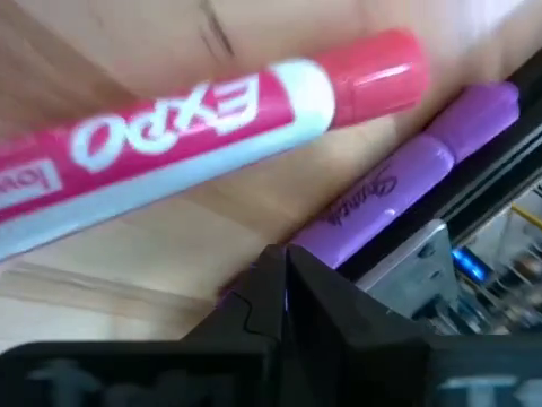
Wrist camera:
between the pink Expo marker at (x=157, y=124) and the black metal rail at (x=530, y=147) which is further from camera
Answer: That would be the black metal rail.
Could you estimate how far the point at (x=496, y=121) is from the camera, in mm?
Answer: Maybe 111 mm.
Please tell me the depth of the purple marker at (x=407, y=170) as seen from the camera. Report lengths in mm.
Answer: Maybe 114 mm.
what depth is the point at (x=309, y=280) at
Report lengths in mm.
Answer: About 82 mm from the camera.
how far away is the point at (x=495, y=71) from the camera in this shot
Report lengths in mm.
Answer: It's 116 mm away.
